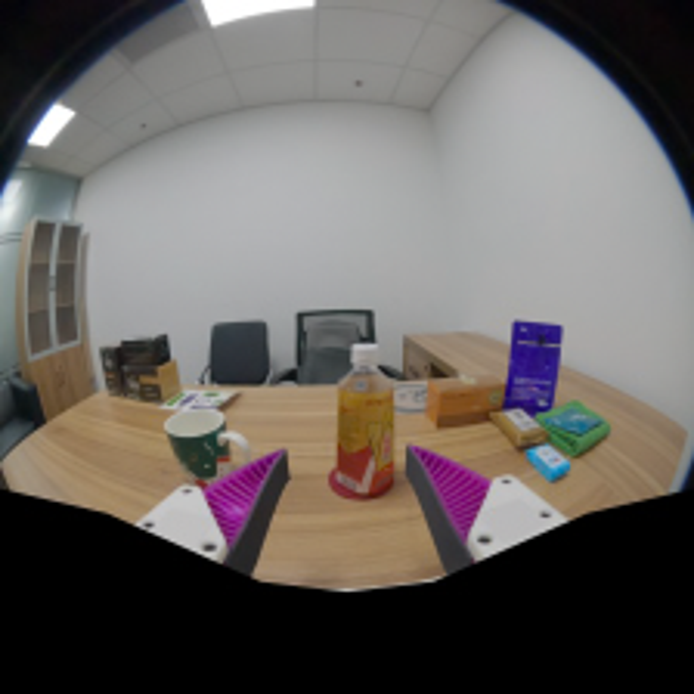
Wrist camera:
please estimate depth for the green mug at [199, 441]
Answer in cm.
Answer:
27.1 cm.
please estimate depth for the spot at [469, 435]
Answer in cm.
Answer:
43.2 cm.
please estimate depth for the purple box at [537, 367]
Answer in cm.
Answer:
45.4 cm.
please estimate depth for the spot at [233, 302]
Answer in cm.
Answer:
165.8 cm.
